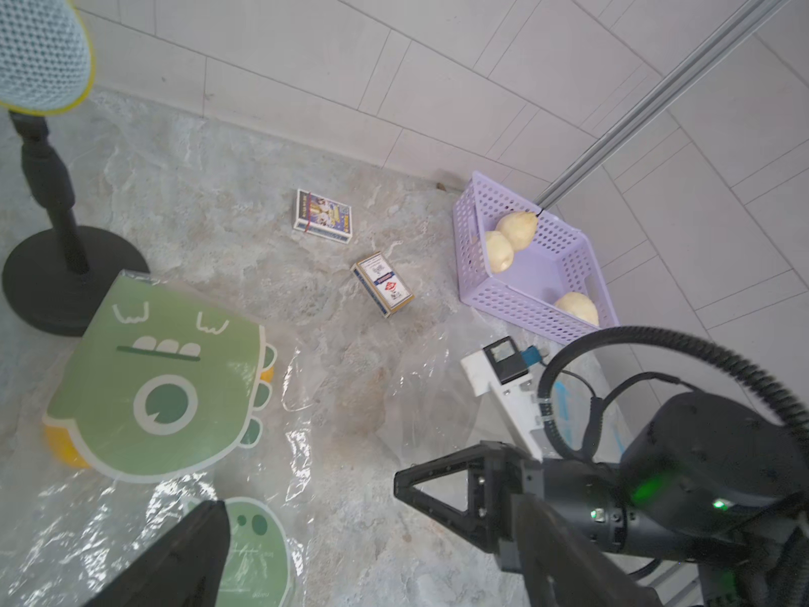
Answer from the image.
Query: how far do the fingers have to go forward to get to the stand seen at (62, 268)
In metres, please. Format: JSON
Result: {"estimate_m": 0.244}
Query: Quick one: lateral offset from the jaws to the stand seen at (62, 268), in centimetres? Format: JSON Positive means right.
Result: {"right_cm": -29.5}
